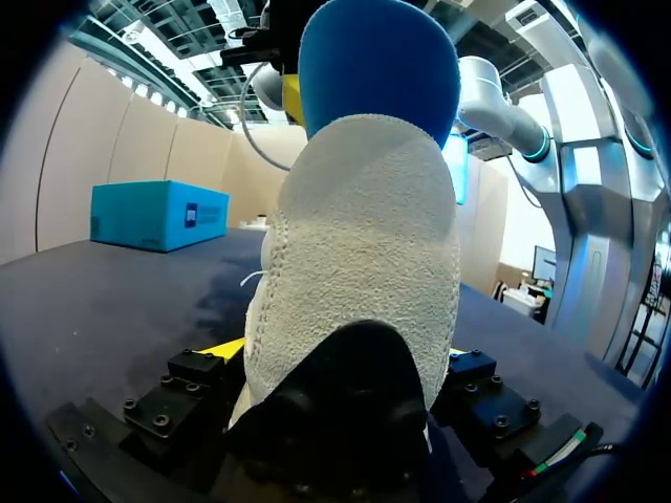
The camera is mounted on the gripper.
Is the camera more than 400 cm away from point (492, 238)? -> no
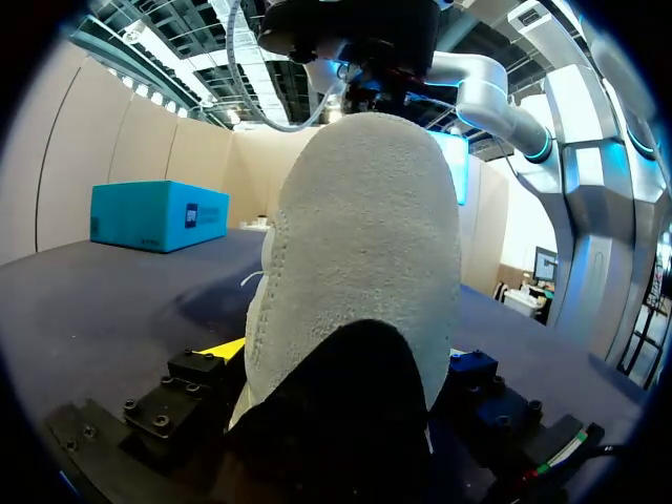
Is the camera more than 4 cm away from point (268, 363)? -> yes
